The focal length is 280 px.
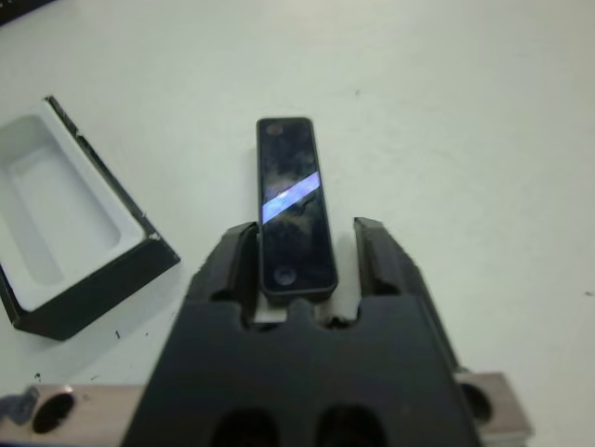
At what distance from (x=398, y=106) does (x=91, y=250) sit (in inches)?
6.96

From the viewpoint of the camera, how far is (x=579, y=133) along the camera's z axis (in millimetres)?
164

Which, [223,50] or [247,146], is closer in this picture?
[247,146]

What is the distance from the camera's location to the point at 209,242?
0.394 ft

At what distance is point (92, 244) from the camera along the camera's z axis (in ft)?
0.376

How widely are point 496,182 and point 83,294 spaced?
0.612 ft

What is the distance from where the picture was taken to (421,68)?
0.189m

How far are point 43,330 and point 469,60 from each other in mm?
277

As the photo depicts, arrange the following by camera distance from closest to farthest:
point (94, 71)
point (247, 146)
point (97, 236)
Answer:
point (97, 236), point (247, 146), point (94, 71)

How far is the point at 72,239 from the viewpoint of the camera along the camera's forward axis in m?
0.115

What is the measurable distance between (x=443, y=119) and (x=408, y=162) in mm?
44

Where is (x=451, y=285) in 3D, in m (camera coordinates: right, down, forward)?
(0.060, 0.019, 0.115)

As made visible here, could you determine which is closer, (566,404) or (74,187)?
(566,404)

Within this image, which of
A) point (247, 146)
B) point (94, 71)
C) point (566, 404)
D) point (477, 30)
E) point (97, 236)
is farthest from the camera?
point (477, 30)

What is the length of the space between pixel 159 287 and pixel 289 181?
0.221 feet

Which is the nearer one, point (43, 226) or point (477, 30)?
point (43, 226)

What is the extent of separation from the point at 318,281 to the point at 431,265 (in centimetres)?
5.6

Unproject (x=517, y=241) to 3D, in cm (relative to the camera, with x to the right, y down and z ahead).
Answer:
(9.6, 0.1, 12.6)

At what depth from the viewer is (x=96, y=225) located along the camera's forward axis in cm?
11.8

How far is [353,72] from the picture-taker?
183 mm

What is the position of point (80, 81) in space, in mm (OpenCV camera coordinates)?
(-143, -99, 170)

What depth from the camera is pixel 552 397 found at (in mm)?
96

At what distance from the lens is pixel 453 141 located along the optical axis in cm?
15.5
